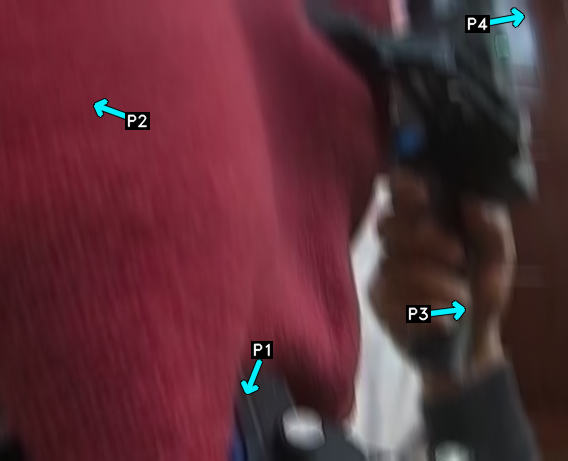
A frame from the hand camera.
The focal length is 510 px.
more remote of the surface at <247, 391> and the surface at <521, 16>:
The surface at <521, 16>
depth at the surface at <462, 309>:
0.266 m
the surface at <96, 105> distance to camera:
0.076 m
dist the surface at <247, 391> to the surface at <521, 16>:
1.582 m
